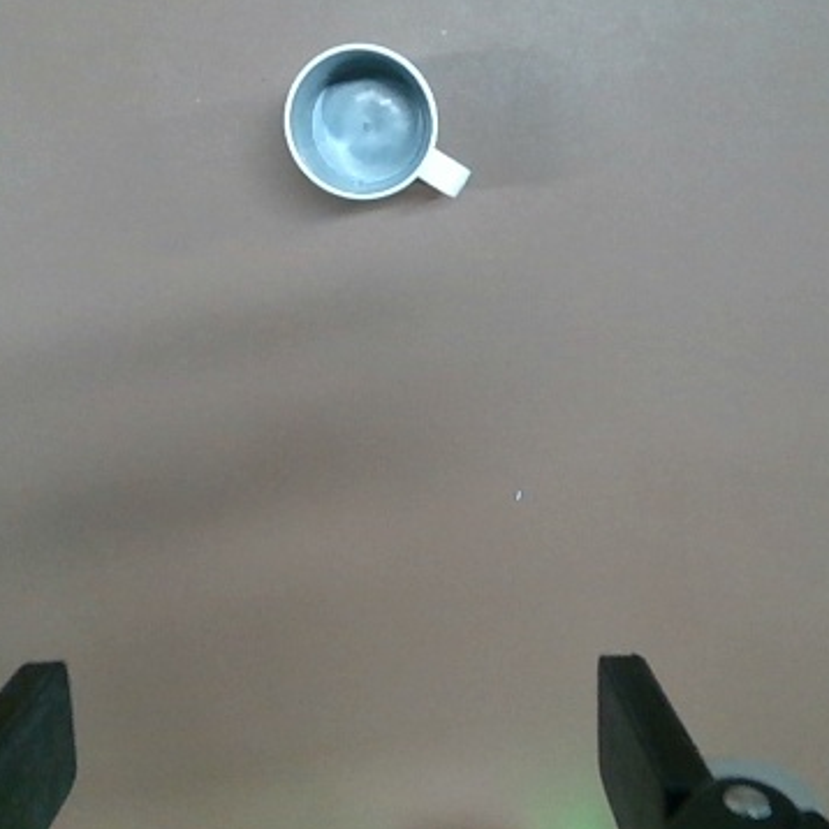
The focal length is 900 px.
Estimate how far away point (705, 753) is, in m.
0.660
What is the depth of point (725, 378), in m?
0.594
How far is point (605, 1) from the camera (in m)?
0.544
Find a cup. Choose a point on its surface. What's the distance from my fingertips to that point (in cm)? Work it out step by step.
Where the fingertips would meet: at (338, 672), depth ~ 16.4 cm
Cup: at (357, 109), depth ~ 55.9 cm
Ahead = object depth - fingertip depth = 55.9 - 16.4 = 39.5 cm
Right of the fingertips ~ -1.4 cm
Down from the fingertips ~ -20.7 cm
Total distance = sqrt(ahead**2 + right**2 + down**2) = sqrt(39.5**2 + (-1.4)**2 + (-20.7)**2) = 44.6 cm
